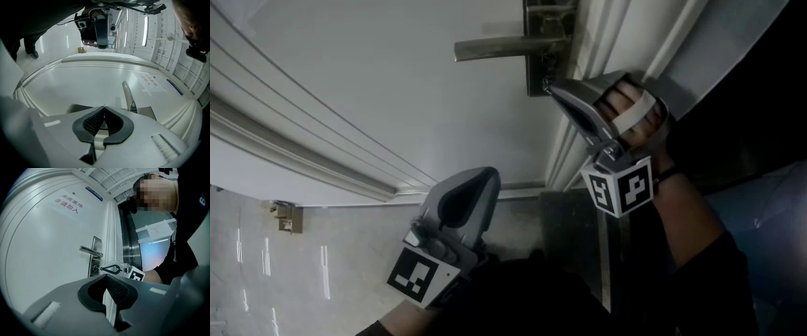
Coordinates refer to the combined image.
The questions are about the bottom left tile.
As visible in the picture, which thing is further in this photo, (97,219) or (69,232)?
(97,219)

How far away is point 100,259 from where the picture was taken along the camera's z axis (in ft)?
1.059

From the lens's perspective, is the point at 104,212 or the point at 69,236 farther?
the point at 104,212

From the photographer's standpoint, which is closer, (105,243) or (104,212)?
(105,243)

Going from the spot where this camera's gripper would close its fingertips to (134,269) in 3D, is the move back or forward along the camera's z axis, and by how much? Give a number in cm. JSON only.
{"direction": "forward", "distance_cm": 7.3}

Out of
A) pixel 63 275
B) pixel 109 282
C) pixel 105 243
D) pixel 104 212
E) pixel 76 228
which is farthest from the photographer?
pixel 104 212

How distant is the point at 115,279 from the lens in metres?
0.077

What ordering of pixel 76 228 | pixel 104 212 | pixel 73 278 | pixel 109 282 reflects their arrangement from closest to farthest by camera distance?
pixel 109 282
pixel 73 278
pixel 76 228
pixel 104 212

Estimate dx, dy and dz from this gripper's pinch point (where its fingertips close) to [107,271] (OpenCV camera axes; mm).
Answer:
(1, 43, 122)

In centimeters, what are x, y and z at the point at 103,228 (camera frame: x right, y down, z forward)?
(-2.2, -20.6, 41.8)

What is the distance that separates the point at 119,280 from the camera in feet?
0.231

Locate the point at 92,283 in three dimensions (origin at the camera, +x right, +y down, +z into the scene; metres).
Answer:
(-0.019, 0.047, 0.061)

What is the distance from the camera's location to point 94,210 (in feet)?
1.211

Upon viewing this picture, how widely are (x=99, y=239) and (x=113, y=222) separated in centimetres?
28.9

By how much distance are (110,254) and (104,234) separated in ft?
0.575

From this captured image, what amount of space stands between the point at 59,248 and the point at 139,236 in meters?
0.844

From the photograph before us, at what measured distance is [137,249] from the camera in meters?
0.580

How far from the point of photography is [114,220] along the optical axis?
0.518 metres

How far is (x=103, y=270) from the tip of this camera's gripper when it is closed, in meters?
0.129

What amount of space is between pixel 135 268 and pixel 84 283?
0.663ft

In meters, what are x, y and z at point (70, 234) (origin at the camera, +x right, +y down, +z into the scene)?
(-0.182, -0.086, 0.216)

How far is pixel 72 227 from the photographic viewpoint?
0.741 ft

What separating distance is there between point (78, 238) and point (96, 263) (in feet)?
0.584

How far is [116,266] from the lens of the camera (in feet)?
0.774

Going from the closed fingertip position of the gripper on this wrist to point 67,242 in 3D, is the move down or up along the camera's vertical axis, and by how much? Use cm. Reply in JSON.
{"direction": "up", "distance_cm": 9.6}

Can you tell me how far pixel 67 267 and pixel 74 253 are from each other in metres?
0.077

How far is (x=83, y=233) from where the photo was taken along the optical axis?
0.896ft
